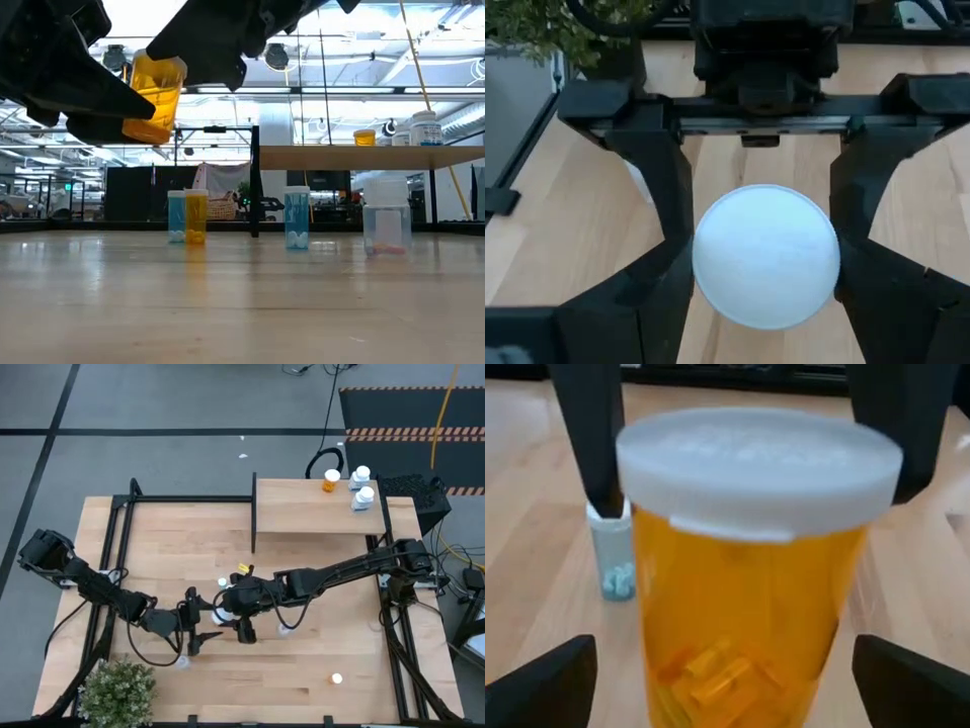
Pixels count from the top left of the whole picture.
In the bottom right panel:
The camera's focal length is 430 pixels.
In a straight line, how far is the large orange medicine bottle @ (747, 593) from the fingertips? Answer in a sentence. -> Measured at the fingertips, my distance to the large orange medicine bottle @ (747, 593) is 0.053 m.
